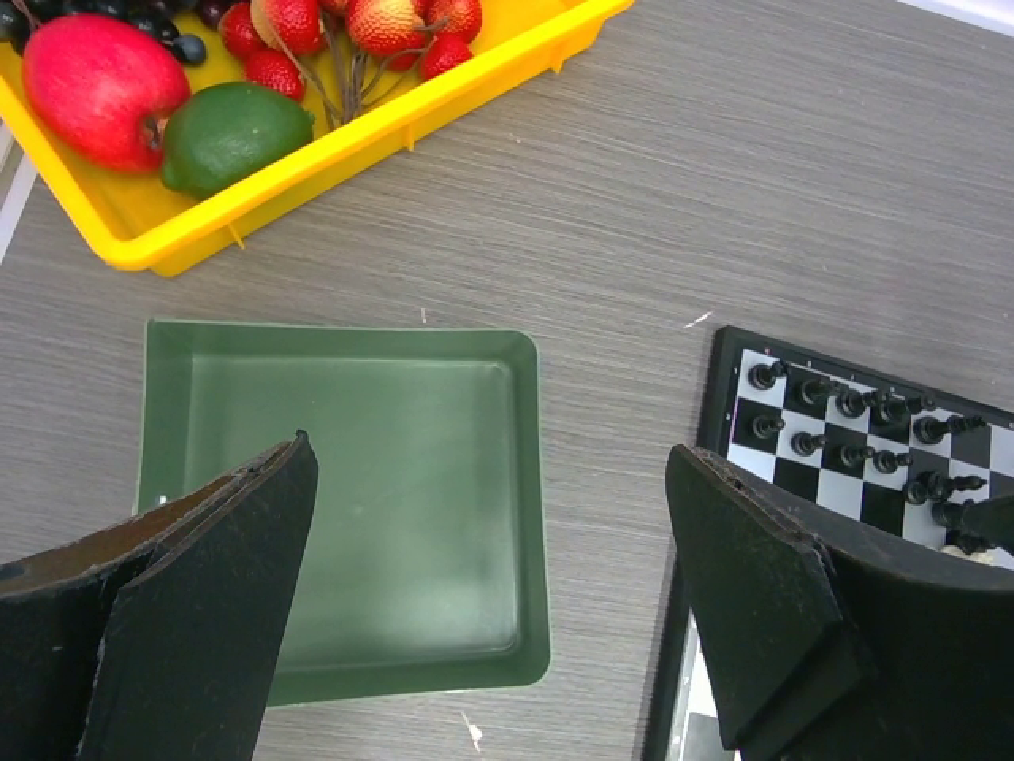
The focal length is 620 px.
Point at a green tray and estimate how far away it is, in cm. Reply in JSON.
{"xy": [420, 590], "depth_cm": 35.3}
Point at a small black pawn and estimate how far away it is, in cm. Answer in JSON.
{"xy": [762, 376], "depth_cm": 40.0}
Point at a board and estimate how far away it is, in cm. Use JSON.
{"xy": [861, 492], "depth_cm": 39.8}
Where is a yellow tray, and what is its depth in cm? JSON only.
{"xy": [163, 233], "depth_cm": 31.2}
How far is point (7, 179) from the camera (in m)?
0.366
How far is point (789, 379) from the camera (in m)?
0.407
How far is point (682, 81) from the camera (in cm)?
46.3
